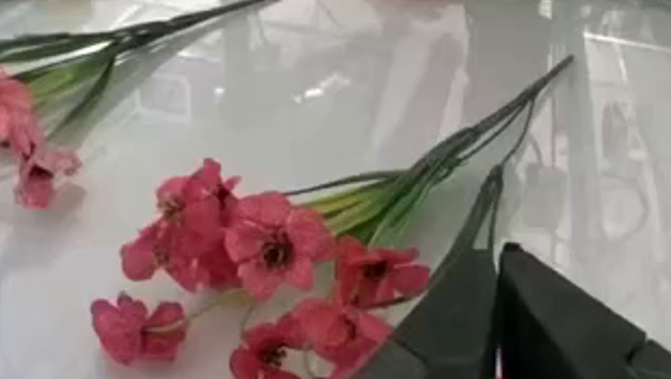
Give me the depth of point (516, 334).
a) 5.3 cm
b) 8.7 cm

b

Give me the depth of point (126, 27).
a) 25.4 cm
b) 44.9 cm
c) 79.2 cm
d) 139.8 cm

b

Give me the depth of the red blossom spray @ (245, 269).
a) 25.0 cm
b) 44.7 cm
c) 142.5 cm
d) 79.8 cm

a

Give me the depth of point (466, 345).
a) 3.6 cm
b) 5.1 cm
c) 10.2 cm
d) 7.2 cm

d

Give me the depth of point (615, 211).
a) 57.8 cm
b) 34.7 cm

b

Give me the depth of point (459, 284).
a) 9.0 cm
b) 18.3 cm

a

